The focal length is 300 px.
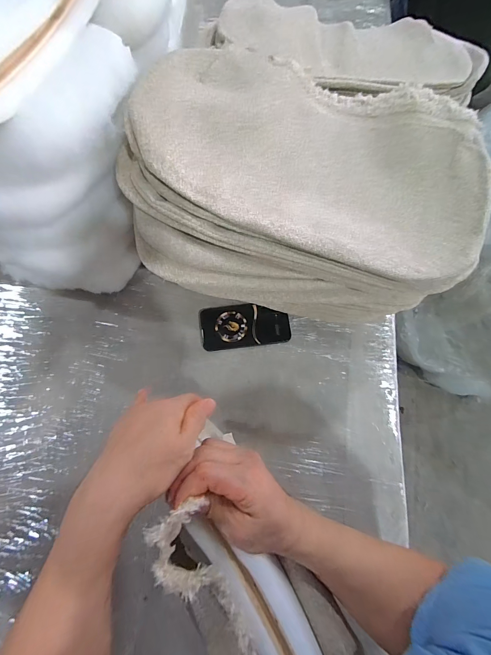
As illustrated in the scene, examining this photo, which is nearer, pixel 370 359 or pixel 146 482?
pixel 146 482

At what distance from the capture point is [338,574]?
309 millimetres

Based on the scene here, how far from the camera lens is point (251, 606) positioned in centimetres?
28.7

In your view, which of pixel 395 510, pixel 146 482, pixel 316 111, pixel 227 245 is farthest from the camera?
pixel 395 510

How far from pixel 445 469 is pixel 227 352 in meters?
1.164

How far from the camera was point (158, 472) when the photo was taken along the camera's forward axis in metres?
0.261

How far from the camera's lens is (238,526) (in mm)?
272

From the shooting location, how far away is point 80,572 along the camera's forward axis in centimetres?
22.7

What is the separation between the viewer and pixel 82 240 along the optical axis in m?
0.446

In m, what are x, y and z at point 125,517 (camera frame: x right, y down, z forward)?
(-0.096, 0.152, 0.242)

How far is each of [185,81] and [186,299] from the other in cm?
33.7

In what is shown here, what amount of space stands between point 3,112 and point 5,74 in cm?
3.5

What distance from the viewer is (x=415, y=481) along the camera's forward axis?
118.8 centimetres

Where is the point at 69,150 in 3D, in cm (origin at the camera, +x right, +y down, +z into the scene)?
(-17.8, -17.9, 30.7)

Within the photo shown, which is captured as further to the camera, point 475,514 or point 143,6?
point 475,514

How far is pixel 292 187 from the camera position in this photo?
40.7 cm

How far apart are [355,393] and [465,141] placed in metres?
0.403

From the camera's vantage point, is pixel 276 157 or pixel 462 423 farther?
pixel 462 423

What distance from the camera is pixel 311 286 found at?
413 mm

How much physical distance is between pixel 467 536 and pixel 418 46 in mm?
1476

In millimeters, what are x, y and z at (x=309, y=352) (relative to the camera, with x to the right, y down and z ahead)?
(120, 46, 566)

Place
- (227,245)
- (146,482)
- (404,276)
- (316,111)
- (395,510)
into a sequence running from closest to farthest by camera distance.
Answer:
(146,482)
(404,276)
(227,245)
(316,111)
(395,510)

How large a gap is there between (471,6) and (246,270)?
1.169 m
